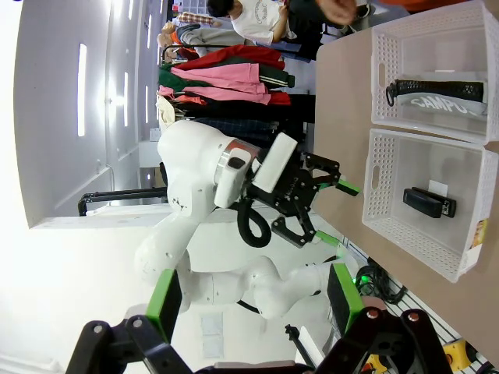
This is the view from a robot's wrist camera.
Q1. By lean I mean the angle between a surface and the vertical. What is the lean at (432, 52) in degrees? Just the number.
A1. 90

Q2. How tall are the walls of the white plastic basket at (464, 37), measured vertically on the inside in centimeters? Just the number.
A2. 7.0

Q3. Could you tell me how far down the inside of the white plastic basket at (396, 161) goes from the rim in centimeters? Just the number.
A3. 7.2

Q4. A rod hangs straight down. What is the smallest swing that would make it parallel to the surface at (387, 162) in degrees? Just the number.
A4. 7

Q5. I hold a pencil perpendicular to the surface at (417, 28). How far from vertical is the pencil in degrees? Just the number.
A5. 79

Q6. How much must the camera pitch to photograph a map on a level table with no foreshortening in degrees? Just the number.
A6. 78

